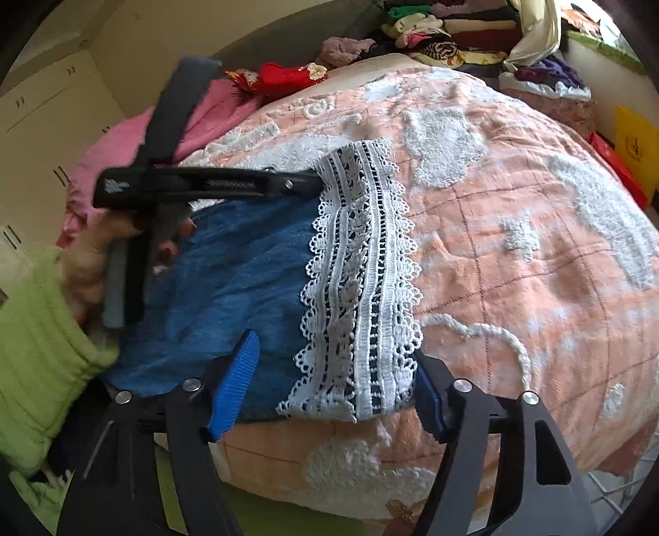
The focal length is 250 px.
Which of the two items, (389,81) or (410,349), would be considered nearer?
(410,349)

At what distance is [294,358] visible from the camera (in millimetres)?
127

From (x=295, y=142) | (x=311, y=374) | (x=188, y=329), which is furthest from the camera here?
(x=295, y=142)

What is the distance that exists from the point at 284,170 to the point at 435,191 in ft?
0.648

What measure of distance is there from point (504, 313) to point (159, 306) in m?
0.275

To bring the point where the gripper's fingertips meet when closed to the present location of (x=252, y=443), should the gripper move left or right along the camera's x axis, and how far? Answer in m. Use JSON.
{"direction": "left", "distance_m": 0.047}

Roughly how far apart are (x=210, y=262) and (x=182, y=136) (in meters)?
0.117

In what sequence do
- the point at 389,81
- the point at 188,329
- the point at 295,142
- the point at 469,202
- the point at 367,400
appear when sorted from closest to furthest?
the point at 367,400
the point at 469,202
the point at 188,329
the point at 295,142
the point at 389,81

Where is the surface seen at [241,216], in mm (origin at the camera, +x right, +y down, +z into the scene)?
(-81, -52, 227)

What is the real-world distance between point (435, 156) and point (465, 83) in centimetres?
32.0

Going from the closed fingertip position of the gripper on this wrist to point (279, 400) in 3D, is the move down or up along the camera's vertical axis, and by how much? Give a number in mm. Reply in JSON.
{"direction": "down", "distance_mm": 30}

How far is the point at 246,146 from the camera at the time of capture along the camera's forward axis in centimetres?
44.3

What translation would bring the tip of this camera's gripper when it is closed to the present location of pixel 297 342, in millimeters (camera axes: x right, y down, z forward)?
(-17, 2, 3)

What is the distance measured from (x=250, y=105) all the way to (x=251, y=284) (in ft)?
3.503

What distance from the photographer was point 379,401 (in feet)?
0.282

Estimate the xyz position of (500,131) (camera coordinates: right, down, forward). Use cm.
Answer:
(18.3, -14.7, 18.9)

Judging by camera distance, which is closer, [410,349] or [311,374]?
[410,349]

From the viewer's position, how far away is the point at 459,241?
138 millimetres

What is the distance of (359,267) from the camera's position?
0.417 ft

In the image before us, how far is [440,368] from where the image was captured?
84 mm

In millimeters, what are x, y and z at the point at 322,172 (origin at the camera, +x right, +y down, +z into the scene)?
(-4, -83, 202)

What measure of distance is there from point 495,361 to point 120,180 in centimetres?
22.2

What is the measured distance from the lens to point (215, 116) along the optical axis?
2.762 feet

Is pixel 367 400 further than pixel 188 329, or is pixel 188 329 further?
pixel 188 329

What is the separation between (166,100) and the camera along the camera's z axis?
0.353 feet

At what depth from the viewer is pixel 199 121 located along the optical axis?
2.551 ft

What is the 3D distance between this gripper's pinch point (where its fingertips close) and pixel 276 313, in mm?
38
